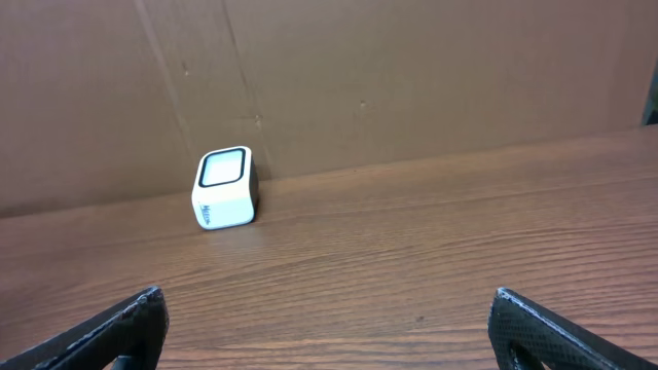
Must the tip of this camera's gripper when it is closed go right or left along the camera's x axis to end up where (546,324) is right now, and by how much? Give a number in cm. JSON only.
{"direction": "right", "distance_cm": 4.8}

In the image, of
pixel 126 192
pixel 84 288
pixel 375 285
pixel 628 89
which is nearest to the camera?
pixel 375 285

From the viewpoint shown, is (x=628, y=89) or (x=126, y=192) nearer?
(x=628, y=89)

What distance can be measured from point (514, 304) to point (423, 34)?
0.528 m

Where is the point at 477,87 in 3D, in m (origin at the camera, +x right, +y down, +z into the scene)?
(0.254, -0.161, 0.557)

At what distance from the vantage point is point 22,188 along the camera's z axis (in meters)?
0.708

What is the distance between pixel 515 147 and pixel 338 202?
335 mm

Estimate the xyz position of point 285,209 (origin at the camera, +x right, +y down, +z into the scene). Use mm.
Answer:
(-65, 41, 535)

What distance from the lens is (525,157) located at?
0.544 meters

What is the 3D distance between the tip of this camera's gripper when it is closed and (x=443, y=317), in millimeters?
246

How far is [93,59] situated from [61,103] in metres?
0.117

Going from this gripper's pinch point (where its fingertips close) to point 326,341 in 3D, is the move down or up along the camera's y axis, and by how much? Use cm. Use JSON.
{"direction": "down", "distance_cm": 10.7}

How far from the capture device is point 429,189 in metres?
0.508

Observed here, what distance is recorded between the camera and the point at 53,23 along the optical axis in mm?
554

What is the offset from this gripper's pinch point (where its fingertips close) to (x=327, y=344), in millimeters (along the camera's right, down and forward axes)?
(2, 109, 201)

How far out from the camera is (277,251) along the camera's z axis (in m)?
0.437

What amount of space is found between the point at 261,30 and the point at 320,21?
0.315 feet

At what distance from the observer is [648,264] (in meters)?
0.311

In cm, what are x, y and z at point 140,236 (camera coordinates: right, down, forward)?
(-30.1, 8.7, 53.8)

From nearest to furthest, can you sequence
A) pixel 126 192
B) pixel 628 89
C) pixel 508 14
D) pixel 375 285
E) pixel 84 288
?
pixel 375 285 → pixel 84 288 → pixel 508 14 → pixel 628 89 → pixel 126 192

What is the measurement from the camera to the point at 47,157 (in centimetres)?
67.0

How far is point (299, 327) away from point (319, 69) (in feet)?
1.340

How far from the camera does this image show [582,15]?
0.501 meters

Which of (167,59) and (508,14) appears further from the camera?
(167,59)

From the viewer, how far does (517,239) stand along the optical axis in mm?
373

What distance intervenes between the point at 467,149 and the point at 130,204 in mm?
667

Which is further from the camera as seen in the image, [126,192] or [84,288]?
[126,192]
